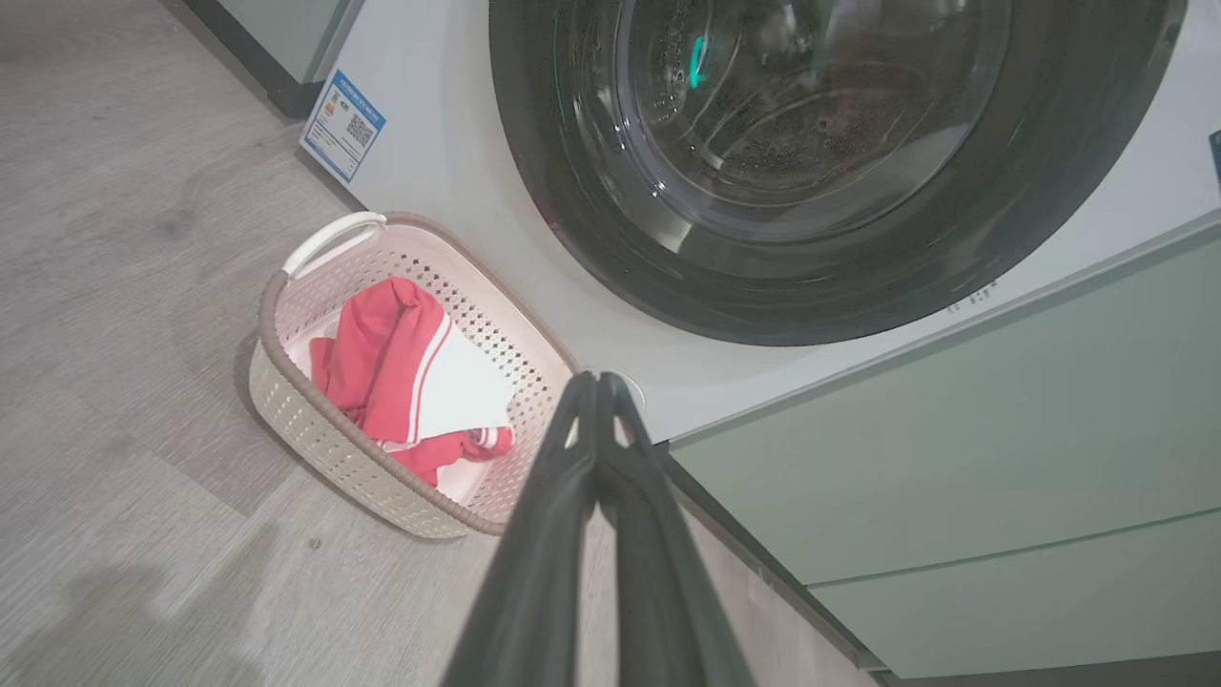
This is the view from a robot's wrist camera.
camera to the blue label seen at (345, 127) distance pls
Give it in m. around 0.534 m
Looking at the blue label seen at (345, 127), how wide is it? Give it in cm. around 7.6 cm
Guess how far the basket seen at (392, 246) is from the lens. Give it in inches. around 19.1 in
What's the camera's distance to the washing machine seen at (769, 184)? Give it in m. around 0.467 m
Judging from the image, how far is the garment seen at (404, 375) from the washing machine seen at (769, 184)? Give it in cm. around 40.6 cm
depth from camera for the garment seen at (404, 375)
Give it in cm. around 44.8 cm
